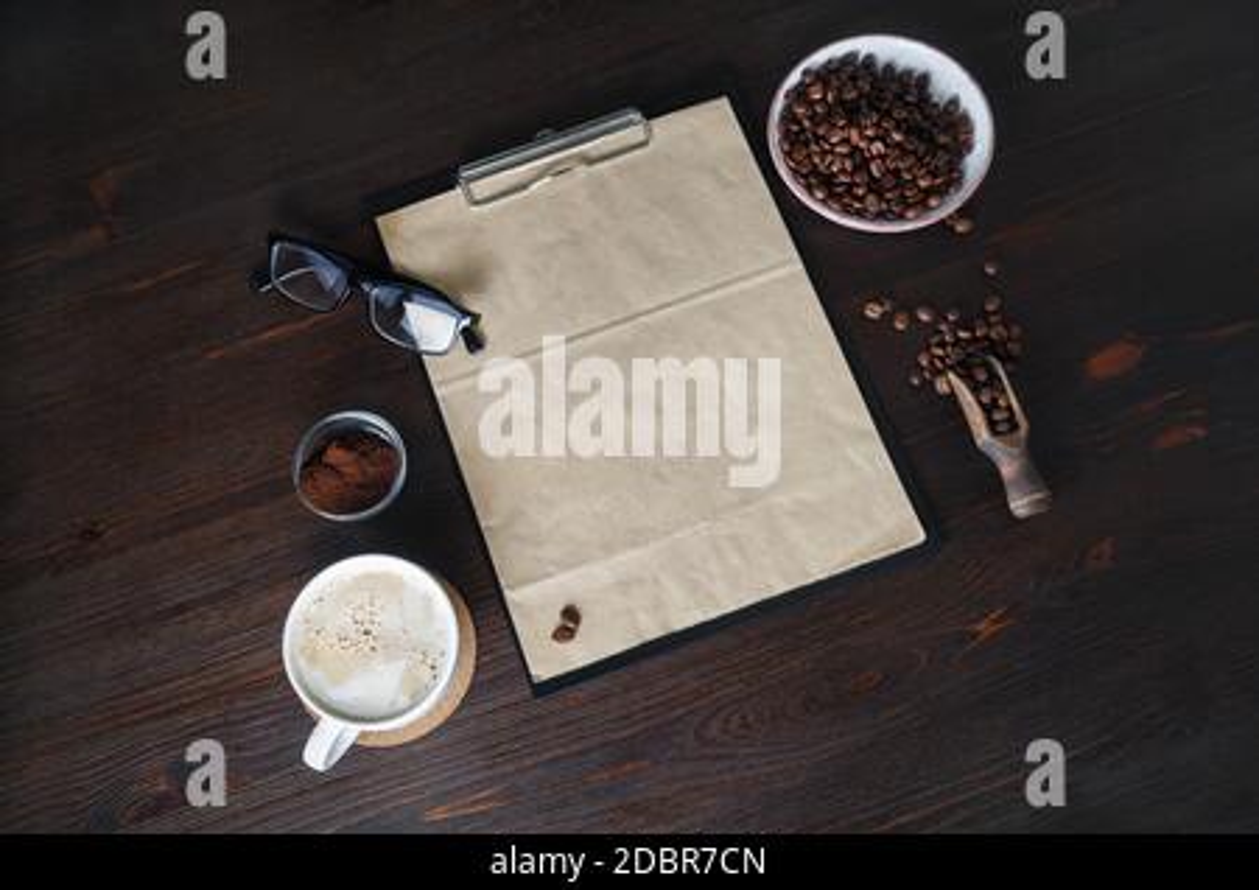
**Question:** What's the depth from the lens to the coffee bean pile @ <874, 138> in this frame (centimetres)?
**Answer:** I'd say 82.3cm.

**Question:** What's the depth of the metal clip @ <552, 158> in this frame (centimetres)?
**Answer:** I'd say 84.9cm.

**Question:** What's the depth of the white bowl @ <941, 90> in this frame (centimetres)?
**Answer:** I'd say 83.2cm.

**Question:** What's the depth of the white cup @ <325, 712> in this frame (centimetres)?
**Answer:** I'd say 73.4cm.

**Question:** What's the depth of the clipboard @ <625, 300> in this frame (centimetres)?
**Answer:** I'd say 83.0cm.

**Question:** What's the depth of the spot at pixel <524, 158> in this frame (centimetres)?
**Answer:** I'd say 84.4cm.

